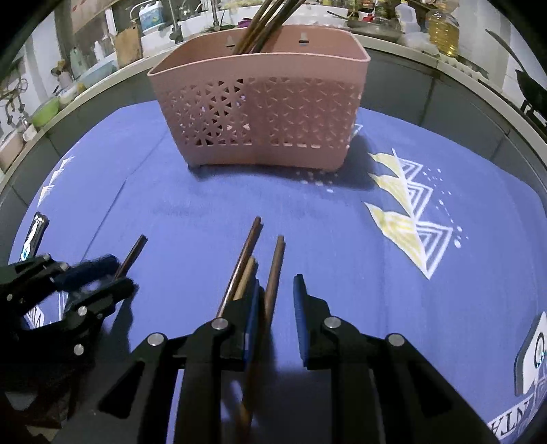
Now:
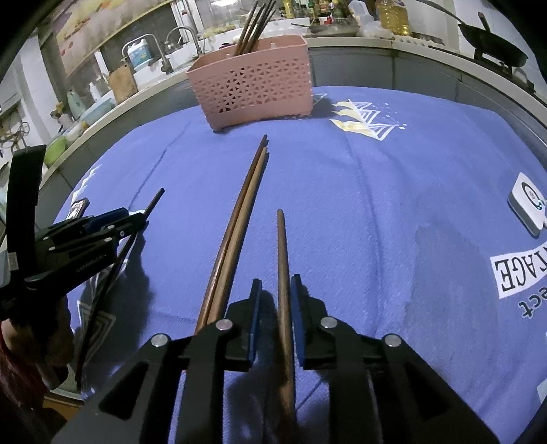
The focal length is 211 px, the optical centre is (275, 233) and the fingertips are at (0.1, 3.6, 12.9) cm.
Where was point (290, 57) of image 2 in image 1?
[332, 78]
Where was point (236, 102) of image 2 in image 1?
[222, 134]
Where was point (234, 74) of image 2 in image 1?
[223, 88]
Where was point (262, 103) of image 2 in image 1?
[266, 143]
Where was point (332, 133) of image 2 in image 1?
[366, 236]
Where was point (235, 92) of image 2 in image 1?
[223, 118]
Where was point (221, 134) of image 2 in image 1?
[196, 177]
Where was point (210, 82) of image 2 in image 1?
[184, 96]
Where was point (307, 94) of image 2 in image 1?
[342, 143]
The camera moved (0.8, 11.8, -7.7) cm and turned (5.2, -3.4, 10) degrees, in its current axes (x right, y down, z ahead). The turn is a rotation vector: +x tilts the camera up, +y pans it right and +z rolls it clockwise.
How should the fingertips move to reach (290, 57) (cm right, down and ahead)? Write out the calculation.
Same point in image 1: (332, 78)
Lens distortion: too large to triangulate
Estimated depth ≈ 18.8 cm
Right of the camera ≈ 1.8 cm
Down from the camera ≈ -21.3 cm
Offset = (right, down, depth) - fingertips = (1.8, -21.3, 18.8) - (0.1, 3.6, 12.9) = (1.7, -24.9, 5.9) cm
Would closing now pinch that exact spot? no
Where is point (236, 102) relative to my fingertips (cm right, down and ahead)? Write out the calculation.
Same point in image 1: (222, 134)
Lens distortion: too large to triangulate
Estimated depth ≈ 24.0 cm
Right of the camera ≈ -5.3 cm
Down from the camera ≈ -17.6 cm
Offset = (right, down, depth) - fingertips = (-5.3, -17.6, 24.0) - (0.1, 3.6, 12.9) = (-5.4, -21.2, 11.1) cm
Would closing now pinch that exact spot? no
